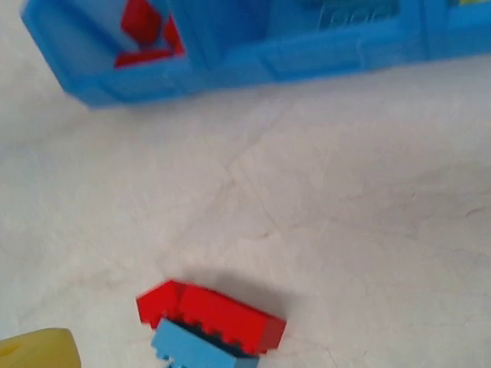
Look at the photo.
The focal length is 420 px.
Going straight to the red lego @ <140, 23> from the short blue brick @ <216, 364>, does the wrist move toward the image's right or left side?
left
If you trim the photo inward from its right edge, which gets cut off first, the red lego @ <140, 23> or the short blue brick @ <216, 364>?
the short blue brick
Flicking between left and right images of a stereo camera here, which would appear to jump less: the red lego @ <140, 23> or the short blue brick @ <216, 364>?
the red lego
